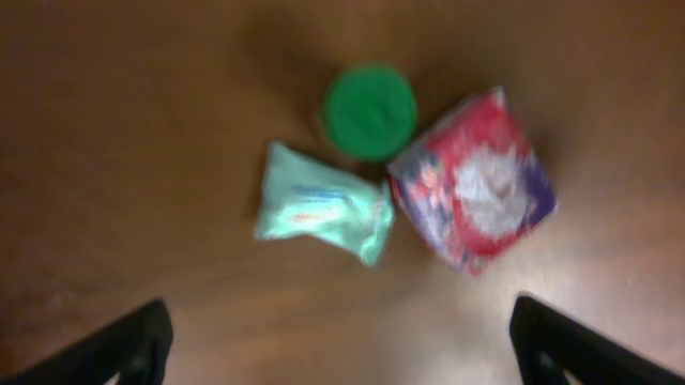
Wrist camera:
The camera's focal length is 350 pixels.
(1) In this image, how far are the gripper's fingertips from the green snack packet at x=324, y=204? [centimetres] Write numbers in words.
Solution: twenty centimetres
